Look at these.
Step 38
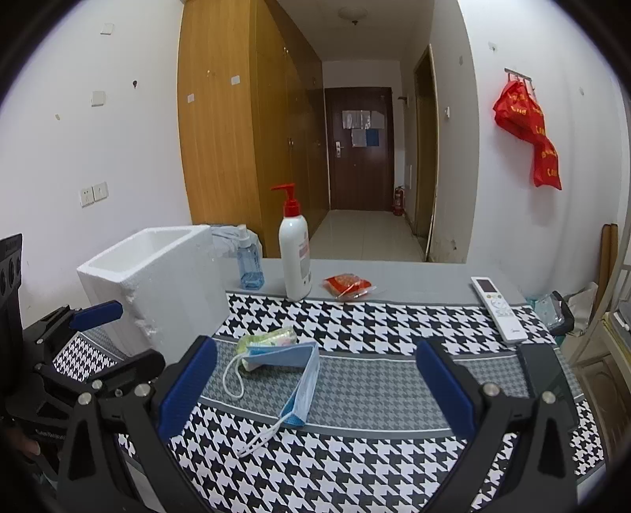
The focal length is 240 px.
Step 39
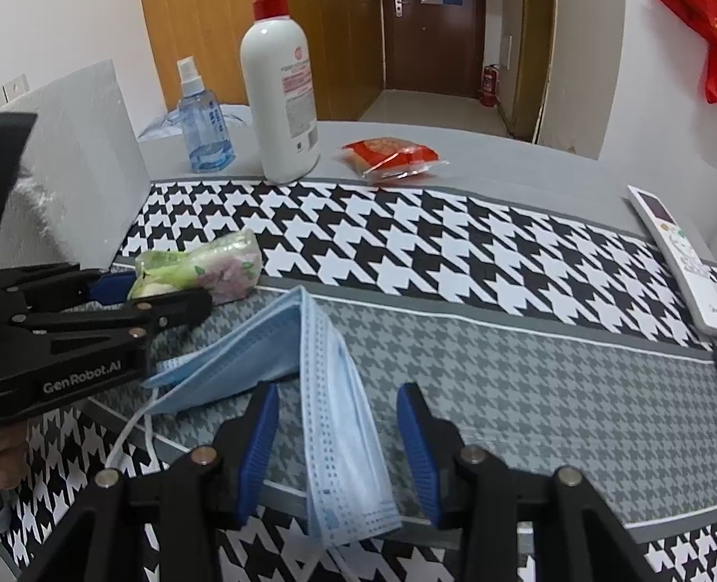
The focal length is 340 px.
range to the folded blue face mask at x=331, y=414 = 9.4 centimetres
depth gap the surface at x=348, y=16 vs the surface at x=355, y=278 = 160.0 centimetres
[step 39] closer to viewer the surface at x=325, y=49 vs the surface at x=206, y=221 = the surface at x=206, y=221
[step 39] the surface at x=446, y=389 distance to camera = 14.9 centimetres
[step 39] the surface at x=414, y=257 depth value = 21.3 centimetres
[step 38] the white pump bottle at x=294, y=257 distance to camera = 39.2 centimetres
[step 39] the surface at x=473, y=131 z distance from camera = 233.9 centimetres
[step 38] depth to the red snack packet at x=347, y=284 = 42.7 centimetres
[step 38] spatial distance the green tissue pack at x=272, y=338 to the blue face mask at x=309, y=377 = 8.1 centimetres
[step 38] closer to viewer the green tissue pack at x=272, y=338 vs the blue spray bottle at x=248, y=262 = the green tissue pack
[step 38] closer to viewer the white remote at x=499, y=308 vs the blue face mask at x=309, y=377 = the blue face mask
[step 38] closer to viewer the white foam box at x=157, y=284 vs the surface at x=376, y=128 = the white foam box at x=157, y=284
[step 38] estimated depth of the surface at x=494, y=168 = 94.3 centimetres
